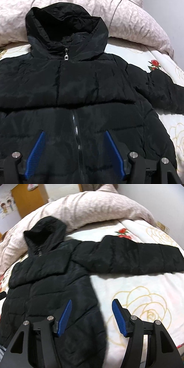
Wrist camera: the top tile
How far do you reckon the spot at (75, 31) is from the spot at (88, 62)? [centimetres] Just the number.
19.4

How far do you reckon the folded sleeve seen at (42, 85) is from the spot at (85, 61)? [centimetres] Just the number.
15.9

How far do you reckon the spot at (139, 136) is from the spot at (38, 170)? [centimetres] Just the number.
22.5

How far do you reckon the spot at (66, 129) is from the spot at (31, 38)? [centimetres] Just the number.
33.1

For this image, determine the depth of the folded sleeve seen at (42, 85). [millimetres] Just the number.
246

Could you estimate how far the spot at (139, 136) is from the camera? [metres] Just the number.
0.237

